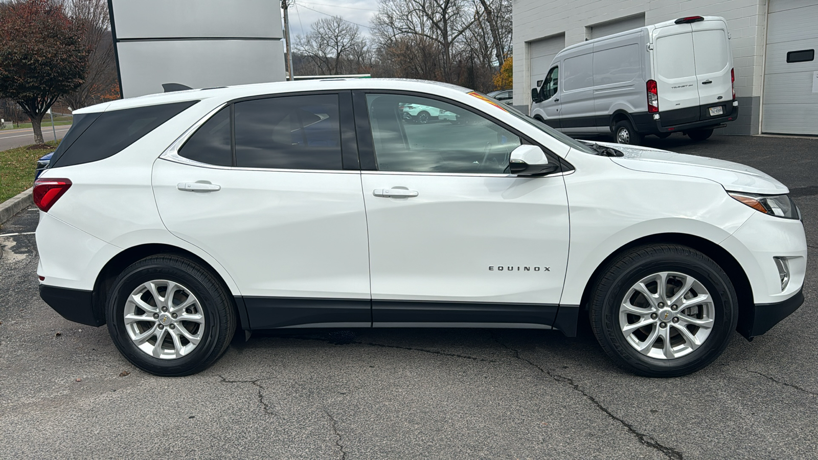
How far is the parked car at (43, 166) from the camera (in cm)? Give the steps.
Opposite edges: (53, 151), (34, 178)
Actual span ≈ 30.1 cm
Span in pixels = √((53 - 34)² + (178 - 151)²) = 33 px
Focal length ≈ 630 px
Depth = focal length · actual span / span in pixels = 630 · 30.1 / 33 = 574.6 cm
